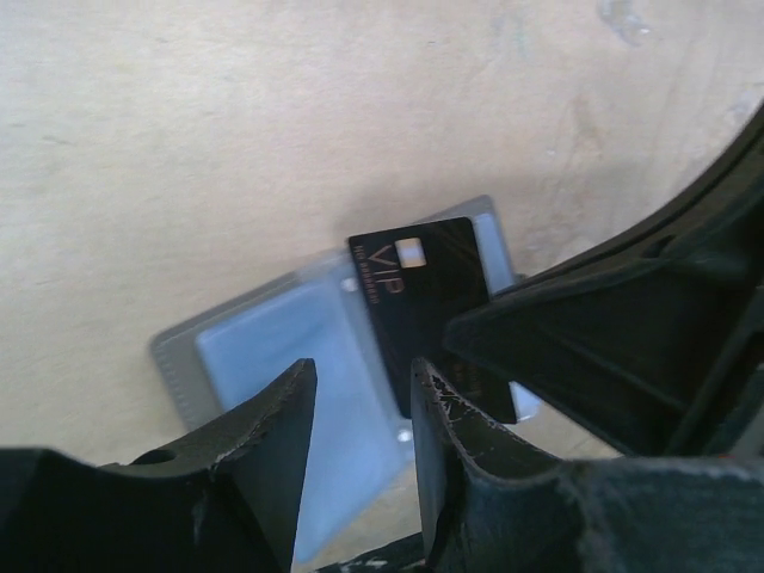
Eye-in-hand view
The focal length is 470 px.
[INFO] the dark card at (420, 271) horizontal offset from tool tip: 20 mm right
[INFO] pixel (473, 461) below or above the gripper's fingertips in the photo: below
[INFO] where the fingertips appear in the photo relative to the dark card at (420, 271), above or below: below
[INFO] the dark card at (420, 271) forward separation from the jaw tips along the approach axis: 38 mm
